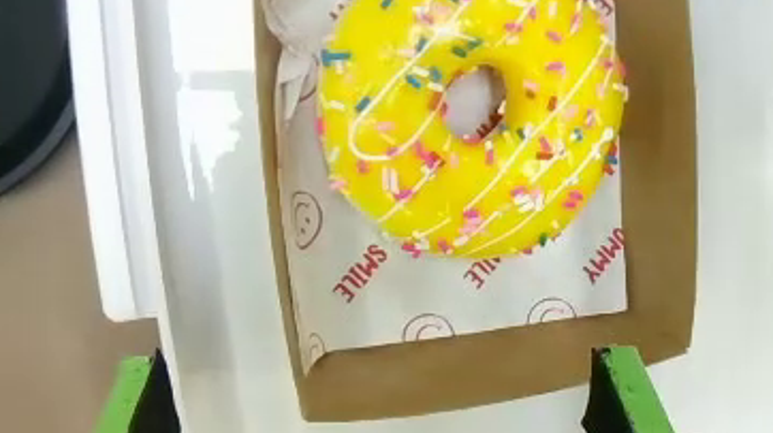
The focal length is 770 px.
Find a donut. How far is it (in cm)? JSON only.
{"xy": [440, 13], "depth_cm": 20.4}
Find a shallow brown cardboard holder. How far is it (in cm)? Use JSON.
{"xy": [398, 380], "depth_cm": 23.0}
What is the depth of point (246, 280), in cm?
23.3
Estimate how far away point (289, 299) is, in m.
0.213
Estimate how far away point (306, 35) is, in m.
0.220
